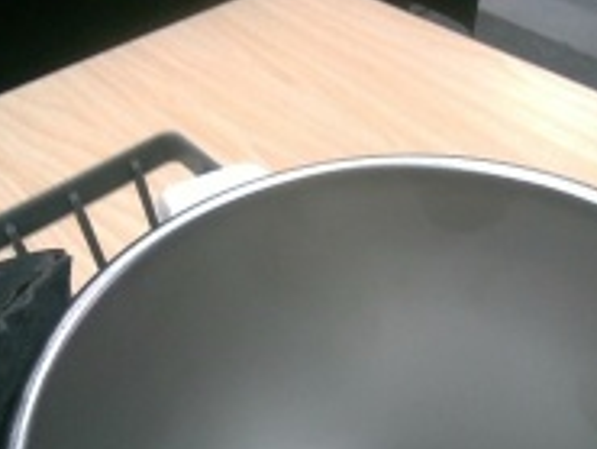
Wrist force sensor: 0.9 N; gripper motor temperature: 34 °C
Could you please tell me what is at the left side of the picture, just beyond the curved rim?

A dark frame with slats, like a rack or basket

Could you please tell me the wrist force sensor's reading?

0.9 N

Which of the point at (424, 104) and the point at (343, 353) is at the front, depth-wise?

The point at (343, 353).

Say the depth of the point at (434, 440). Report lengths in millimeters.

104 mm.

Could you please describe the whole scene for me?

A large, round, dark grey surface with a shiny silvery rim fills much of the view, looking like the inside of a pan or bowl. Behind it is a light wood-grain surface, with a dark slatted frame and a small white object by the rim on the left. The image is blurry and the area beyond the wooden surface is mostly dark.

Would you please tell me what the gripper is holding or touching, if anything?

It isn't clear from this view

